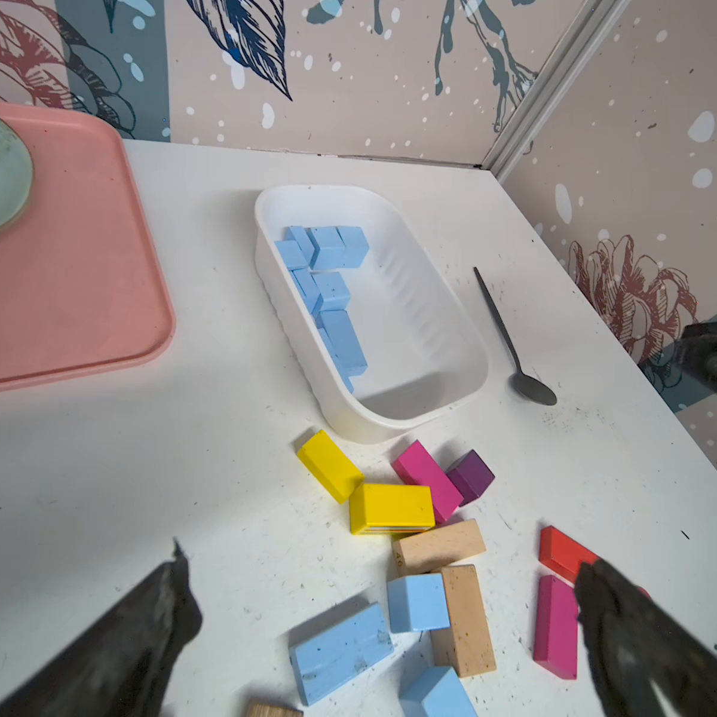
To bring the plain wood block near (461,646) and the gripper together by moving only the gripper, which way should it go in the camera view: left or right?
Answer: right
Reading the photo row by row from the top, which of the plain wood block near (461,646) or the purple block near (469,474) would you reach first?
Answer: the purple block
